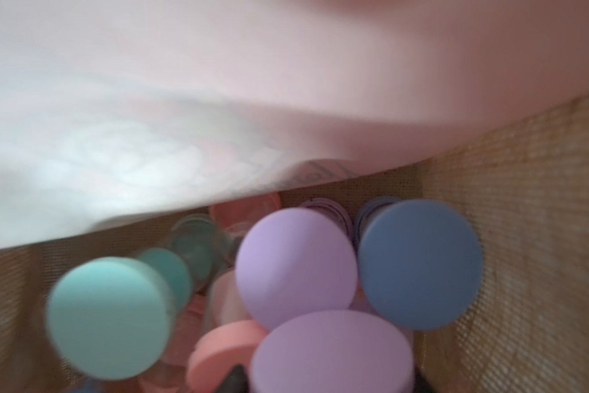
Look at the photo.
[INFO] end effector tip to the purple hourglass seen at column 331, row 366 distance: 1.9 centimeters
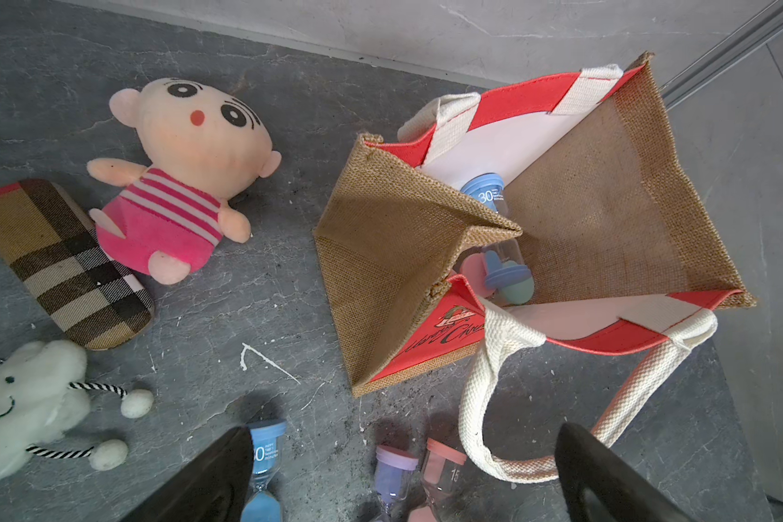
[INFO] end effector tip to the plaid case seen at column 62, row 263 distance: 33.7 centimeters
